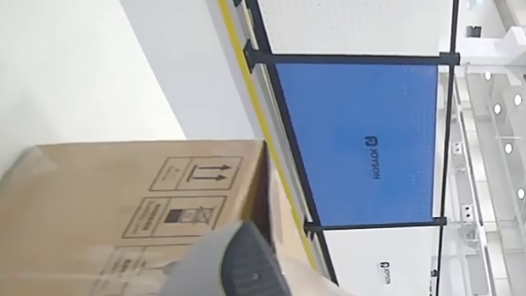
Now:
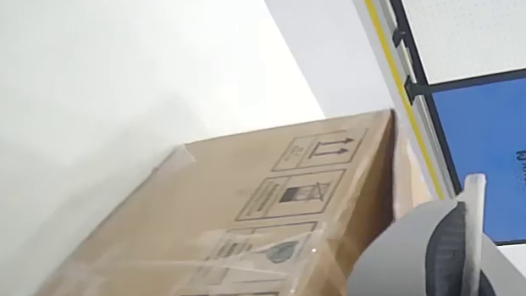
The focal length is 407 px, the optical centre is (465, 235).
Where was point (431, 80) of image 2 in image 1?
[275, 49]
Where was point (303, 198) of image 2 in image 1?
[189, 221]
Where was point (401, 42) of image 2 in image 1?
[242, 2]
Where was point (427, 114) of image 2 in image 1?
[268, 84]
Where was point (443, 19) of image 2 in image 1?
out of view
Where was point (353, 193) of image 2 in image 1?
[237, 219]
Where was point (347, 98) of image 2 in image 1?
[178, 59]
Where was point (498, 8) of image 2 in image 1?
out of view
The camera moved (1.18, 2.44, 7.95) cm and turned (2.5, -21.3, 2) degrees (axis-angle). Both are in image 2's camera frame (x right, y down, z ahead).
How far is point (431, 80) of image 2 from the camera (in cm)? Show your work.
Same point in image 1: (275, 49)
Lens distortion: too large to triangulate
Depth ~ 236.3 cm
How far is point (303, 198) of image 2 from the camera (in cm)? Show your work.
Same point in image 1: (189, 221)
Lens distortion: too large to triangulate
Depth ~ 19.0 cm
